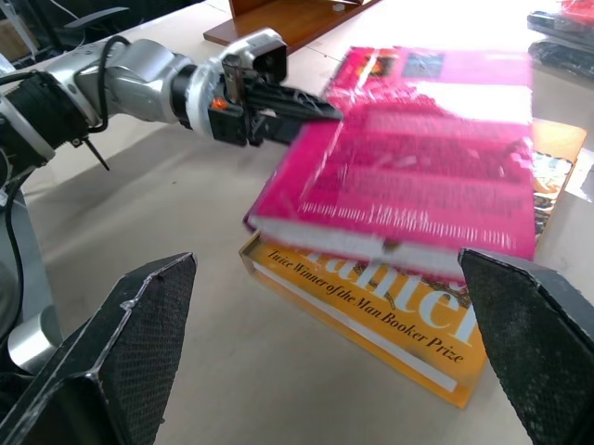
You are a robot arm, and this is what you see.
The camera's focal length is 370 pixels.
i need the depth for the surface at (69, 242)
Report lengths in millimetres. It's roughly 308 millimetres from the lens.
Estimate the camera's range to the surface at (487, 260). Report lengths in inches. Depth: 3.4 inches.
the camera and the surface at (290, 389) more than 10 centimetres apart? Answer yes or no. yes
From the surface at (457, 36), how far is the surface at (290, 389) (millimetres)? They're about 418 millimetres apart.
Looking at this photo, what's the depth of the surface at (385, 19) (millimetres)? 473 millimetres, roughly.
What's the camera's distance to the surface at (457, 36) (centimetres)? 41.5 centimetres or so.
